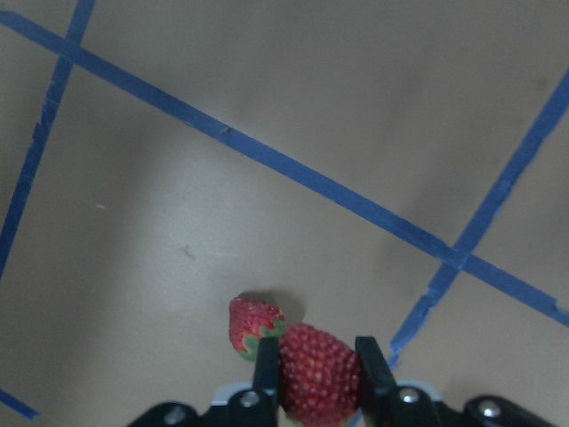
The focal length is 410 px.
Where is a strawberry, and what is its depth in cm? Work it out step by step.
Pixel: (321, 368)
Edge pixels: (281, 374), (359, 374)
Apparent size = 359 − 281 = 78 px
Actual size ≈ 2.6 cm
Depth = focal length × actual size ÷ apparent size = 410 × 2.6 ÷ 78 = 13.7 cm
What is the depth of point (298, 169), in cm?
21.8
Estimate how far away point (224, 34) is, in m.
0.212
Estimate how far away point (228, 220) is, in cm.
23.0
